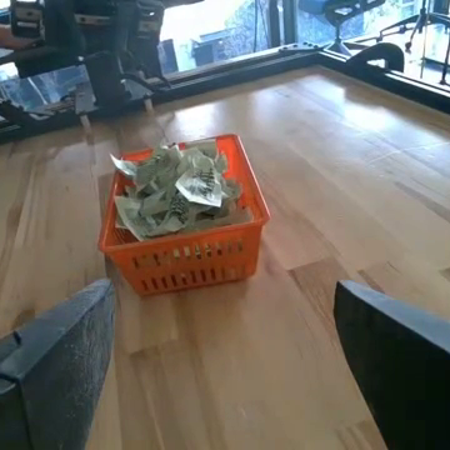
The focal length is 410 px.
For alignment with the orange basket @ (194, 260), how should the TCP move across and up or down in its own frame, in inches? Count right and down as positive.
[-0.3, 2.5]
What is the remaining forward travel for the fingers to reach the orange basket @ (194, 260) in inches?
6.2
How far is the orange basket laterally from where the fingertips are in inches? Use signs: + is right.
-0.3
